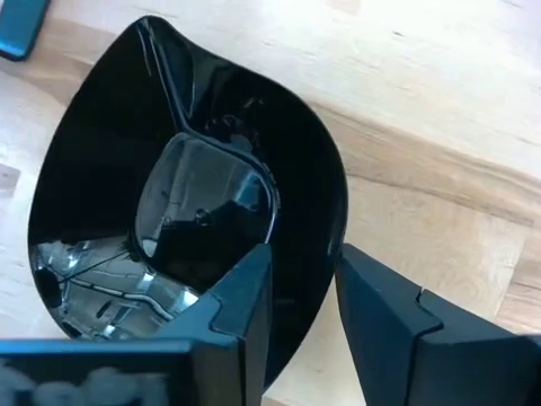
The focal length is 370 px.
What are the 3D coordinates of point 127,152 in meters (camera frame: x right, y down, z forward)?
(-0.046, -0.016, 0.118)

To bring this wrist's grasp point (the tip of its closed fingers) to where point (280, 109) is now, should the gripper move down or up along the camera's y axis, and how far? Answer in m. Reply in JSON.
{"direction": "up", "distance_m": 0.047}

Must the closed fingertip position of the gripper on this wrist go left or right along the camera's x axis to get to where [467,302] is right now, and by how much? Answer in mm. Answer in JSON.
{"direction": "right", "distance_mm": 53}

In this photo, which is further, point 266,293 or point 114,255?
point 114,255

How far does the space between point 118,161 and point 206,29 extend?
0.054 meters

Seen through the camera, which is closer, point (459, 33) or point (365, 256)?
point (365, 256)

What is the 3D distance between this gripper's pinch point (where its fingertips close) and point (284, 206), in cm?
1.9

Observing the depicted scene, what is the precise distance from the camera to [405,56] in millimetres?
120

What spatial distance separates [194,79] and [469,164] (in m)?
0.093

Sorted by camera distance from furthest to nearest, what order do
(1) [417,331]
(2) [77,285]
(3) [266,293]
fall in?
(2) [77,285] → (3) [266,293] → (1) [417,331]

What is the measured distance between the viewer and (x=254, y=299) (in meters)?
0.071

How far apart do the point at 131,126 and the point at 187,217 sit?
34 millimetres

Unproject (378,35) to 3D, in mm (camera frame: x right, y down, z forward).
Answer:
(36, -56, 121)

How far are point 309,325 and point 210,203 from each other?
0.049 metres

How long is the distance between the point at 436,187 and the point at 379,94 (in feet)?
0.119

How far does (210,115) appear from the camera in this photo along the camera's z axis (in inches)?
4.56

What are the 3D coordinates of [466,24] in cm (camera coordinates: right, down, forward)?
(6.4, -5.9, 11.8)

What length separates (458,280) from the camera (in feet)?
0.393

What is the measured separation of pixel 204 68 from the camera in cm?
11.7

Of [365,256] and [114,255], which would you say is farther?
[114,255]

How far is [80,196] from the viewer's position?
0.383 feet

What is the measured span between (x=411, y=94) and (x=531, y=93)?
38mm

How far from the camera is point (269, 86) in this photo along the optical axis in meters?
0.115

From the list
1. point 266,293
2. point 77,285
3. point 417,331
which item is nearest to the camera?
point 417,331

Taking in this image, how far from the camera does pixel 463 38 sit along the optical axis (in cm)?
11.8

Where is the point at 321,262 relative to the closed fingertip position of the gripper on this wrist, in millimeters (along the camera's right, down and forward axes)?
(3, 0, 1)

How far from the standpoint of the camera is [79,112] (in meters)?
0.117
